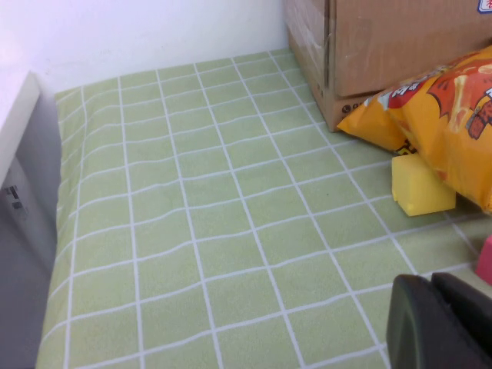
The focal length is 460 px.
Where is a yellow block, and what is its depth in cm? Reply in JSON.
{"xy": [422, 184], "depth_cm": 34.8}
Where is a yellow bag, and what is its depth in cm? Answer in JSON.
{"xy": [446, 107], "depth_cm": 30.4}
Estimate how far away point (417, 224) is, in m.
0.363
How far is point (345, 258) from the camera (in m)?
0.346
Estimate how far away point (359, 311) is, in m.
0.312
